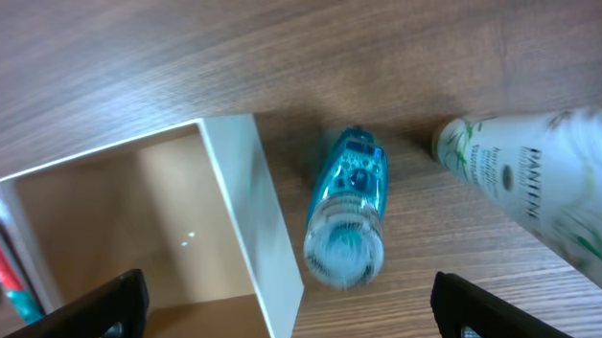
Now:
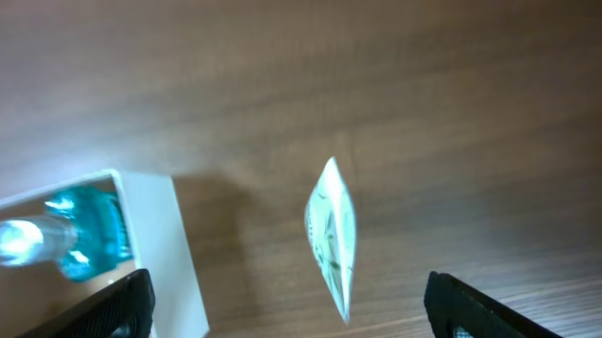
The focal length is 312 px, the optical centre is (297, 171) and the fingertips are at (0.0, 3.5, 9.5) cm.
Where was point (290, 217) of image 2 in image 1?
[408, 148]
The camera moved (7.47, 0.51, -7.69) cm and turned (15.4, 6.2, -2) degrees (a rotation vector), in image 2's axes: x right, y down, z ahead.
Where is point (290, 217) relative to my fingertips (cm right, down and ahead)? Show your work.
Match in image 1: (408, 148)
Lens distortion: small
Without the rotation = (408, 148) rotated by (-15.4, -6.2, 2) degrees = (372, 235)
Parallax in x = 372 - 290 = 82 px
Pixels from centre = 372 - 297 = 75 px
Depth = (focal length × move right - pixels from centre × move ahead) / parallax = (312 × 7.47 - 75 × (-7.69)) / 82 = (2330.64 - (-576.75)) / 82 = 2907.39 / 82 = 35.5 cm
Right of the camera = (x - centre x) × depth / focal length = (290 - 297) × 35.5 / 312 = -0.8 cm
Down from the camera = (y - centre y) × depth / focal length = (217 - 171) × 35.5 / 312 = 5.2 cm
From the fingertips = (right, down, depth) - fingertips = (-0.8, 5.2, 35.5) - (0.0, 3.5, 9.5) = (-0.8, 1.7, 26.0) cm
If I closed now, would that point be between the fingertips? no
